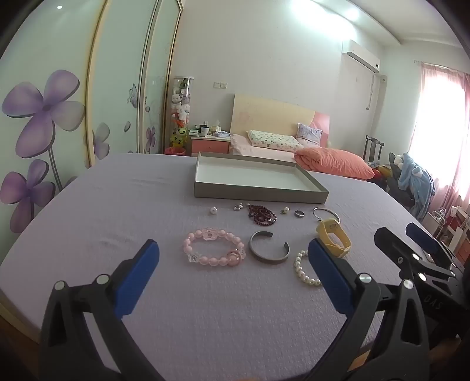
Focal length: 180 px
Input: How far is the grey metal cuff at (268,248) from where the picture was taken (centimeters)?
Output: The depth is 27.1 centimeters.
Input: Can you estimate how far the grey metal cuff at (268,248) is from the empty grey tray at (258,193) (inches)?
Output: Around 5.5 inches, point to point.
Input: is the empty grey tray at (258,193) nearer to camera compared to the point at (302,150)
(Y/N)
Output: Y
